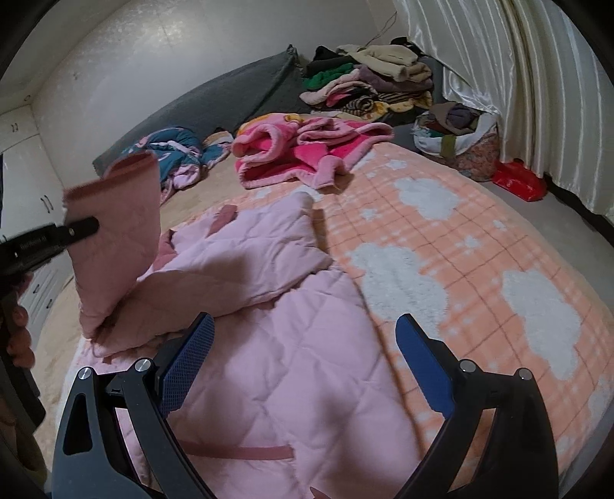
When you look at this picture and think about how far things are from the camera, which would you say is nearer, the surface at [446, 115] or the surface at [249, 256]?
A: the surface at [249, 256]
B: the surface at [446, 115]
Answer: A
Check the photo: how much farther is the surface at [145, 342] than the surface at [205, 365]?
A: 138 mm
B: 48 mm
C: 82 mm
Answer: B
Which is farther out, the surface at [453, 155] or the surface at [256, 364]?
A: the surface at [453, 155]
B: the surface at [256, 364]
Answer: A
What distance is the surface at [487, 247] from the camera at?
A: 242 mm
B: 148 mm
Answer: A
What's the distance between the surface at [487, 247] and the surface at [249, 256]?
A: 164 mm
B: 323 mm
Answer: B
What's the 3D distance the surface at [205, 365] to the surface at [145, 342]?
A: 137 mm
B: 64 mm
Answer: A
